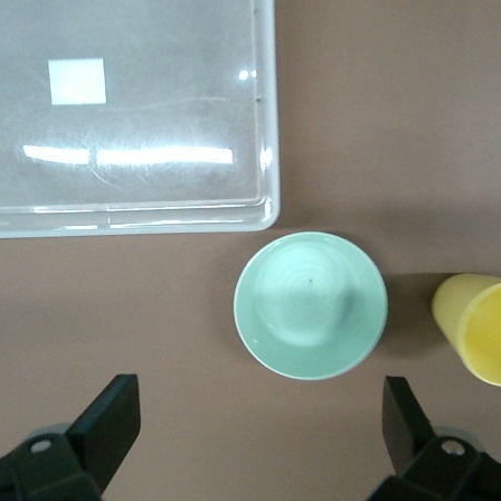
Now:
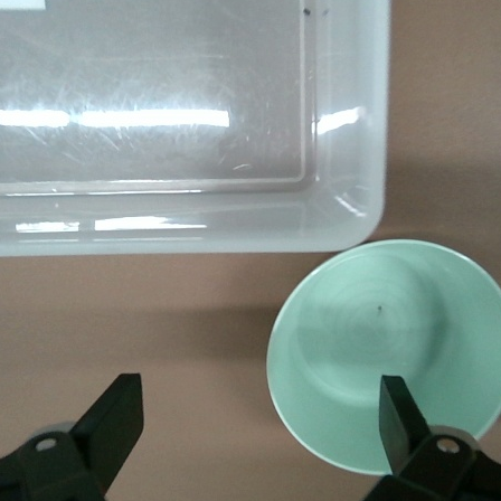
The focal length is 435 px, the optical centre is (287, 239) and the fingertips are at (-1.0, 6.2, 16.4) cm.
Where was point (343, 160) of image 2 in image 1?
[268, 182]
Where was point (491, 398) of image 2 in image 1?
[371, 337]
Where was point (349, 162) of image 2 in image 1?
[269, 183]
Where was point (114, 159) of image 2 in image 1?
[144, 189]
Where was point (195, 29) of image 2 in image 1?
[192, 112]
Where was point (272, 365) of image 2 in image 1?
[239, 315]
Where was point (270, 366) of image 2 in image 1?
[237, 316]
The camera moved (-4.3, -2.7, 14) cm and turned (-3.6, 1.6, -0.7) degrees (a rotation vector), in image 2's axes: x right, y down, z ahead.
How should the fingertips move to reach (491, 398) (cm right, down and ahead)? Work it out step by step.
Match in image 1: (371, 337)
Lens distortion: small
Corrected for the turn = (371, 337) rotated by (3.6, -1.6, 0.7) degrees = (357, 309)
Shift in x = 357 − 491 = -134 px
Pixels from centre = 357 − 287 = 70 px
Depth = (focal length × move right − pixels from centre × move ahead) / shift = (435 × (-4.3) − 70 × 14) / (-134) = (-1870.5 − 980) / (-134) = -2850.5 / (-134) = 21.3 cm
Right of the camera ≈ 10.1 cm
Down from the camera ≈ 7.9 cm
Offset = (right, down, depth) − fingertips = (10.1, 7.9, 21.3) − (-1.0, 6.2, 16.4) = (11.1, 1.7, 4.9) cm
Is that point where the fingertips would close? no
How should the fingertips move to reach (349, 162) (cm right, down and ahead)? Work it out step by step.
Match in image 1: (269, 183)
Lens distortion: small
Corrected for the turn = (269, 183) rotated by (3.6, -1.6, 0.7) degrees = (257, 155)
Shift in x = 257 − 349 = -92 px
Pixels from centre = 257 − 287 = -30 px
Depth = (focal length × move right − pixels from centre × move ahead) / shift = (435 × (-4.3) − (-30) × 14) / (-92) = (-1870.5 − (-420)) / (-92) = -1450.5 / (-92) = 15.8 cm
Right of the camera = (x − centre x) × depth / focal length = (349 − 287) × 15.8 / 435 = 2.3 cm
Down from the camera = (y − centre y) × depth / focal length = (162 − 239) × 15.8 / 435 = -2.8 cm
Offset = (right, down, depth) − fingertips = (2.3, -2.8, 15.8) − (-1.0, 6.2, 16.4) = (3.3, -9.0, -0.6) cm
Is that point where the fingertips would close? no
